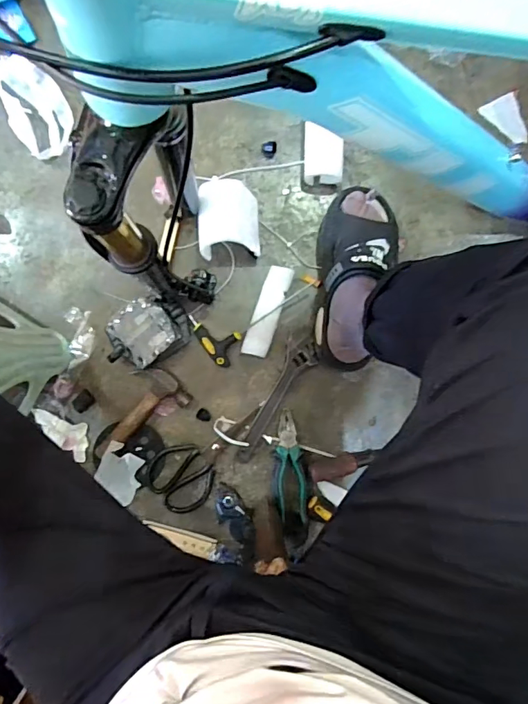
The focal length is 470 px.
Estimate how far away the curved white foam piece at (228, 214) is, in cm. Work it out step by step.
Edges: (211, 178), (210, 260)
Actual size parallel to the image plane ~ 12.8 cm
Apparent size = sqrt((211 - 210)**2 + (260 - 178)**2) = 82 px
Distance = focal length * actual size / apparent size = 470 * 12.8 / 82 = 73.4 cm
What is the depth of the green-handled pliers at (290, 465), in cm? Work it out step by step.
Edges: (290, 411), (290, 511)
Actual size parallel to the image plane ~ 16.3 cm
Apparent size = 511 - 411 = 100 px
Distance = focal length * actual size / apparent size = 470 * 16.3 / 100 = 76.6 cm
